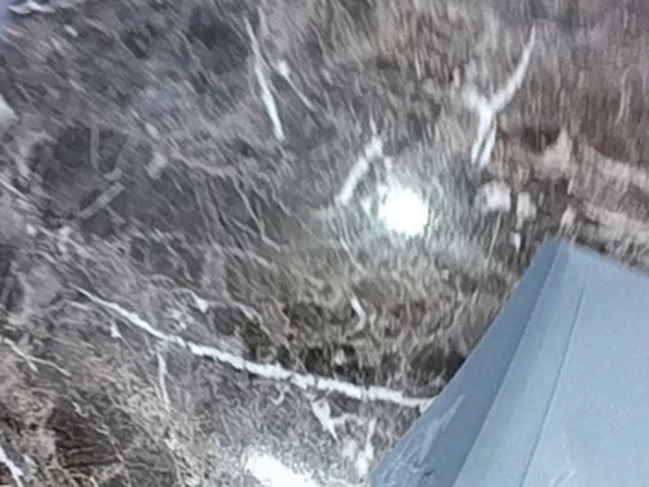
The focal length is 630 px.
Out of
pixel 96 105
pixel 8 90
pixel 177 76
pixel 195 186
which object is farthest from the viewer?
pixel 8 90

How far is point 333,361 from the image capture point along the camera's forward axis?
0.300 meters

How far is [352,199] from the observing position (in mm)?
311

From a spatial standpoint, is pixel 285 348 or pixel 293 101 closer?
pixel 285 348

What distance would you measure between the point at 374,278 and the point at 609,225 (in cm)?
11.1

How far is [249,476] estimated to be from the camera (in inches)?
12.22

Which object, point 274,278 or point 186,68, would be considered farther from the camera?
point 186,68

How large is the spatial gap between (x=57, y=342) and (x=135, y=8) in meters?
0.243

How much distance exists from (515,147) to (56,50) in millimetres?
371

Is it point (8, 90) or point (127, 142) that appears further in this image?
point (8, 90)

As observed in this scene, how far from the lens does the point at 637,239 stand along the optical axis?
9.57 inches

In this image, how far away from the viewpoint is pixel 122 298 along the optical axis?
1.228 feet

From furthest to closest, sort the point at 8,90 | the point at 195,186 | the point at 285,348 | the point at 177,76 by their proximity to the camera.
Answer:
the point at 8,90 > the point at 177,76 > the point at 195,186 > the point at 285,348

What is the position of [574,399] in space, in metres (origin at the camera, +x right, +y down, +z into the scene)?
(0.104, 0.065, 0.243)

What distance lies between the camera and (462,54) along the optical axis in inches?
11.62

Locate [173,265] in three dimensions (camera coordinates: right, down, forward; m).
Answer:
(-0.087, 0.013, 0.358)

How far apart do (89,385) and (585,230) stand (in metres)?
0.304

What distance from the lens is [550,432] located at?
0.802ft

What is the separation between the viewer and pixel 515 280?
266 millimetres

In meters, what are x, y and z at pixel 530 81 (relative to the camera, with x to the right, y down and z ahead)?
(0.096, -0.075, 0.276)

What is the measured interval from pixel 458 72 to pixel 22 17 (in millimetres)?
413

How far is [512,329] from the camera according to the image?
0.250 meters

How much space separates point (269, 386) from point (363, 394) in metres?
0.052
